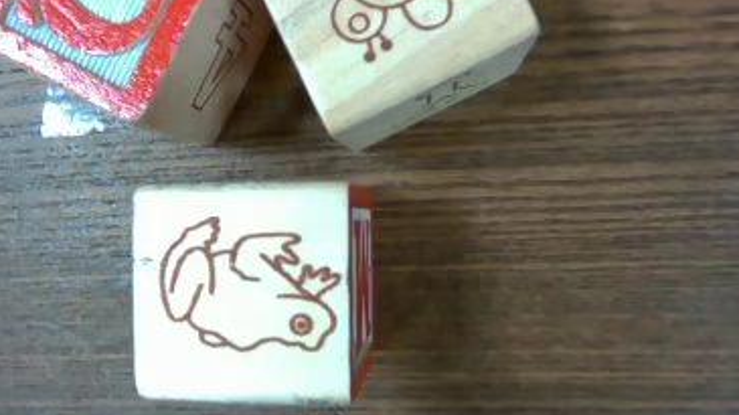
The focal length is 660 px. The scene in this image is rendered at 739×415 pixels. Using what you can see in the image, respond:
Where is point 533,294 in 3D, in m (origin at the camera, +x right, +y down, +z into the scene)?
(0.028, 0.015, 0.113)

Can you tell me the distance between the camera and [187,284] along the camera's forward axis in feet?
0.288

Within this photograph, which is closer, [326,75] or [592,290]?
[326,75]

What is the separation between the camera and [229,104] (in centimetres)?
11.5

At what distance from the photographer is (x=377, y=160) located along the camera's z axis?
0.116 metres

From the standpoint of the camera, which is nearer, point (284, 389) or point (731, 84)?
point (284, 389)

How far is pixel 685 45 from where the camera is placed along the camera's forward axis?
4.33 inches

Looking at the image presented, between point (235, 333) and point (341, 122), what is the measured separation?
3.1 centimetres

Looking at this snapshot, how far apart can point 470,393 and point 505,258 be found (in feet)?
0.079

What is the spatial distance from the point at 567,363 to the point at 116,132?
9.1cm

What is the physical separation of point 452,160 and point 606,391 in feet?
0.153

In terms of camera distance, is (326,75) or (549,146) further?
(549,146)

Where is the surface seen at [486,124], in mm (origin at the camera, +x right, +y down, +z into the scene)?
(20, -14, 114)

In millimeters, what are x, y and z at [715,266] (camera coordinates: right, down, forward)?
(57, 10, 109)

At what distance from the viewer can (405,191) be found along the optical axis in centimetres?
11.5

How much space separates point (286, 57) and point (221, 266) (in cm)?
4.6

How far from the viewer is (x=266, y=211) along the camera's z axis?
0.283 ft

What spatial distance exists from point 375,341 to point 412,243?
18 millimetres

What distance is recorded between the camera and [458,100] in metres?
0.109

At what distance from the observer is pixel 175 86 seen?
0.308 feet

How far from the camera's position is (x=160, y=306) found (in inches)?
3.48
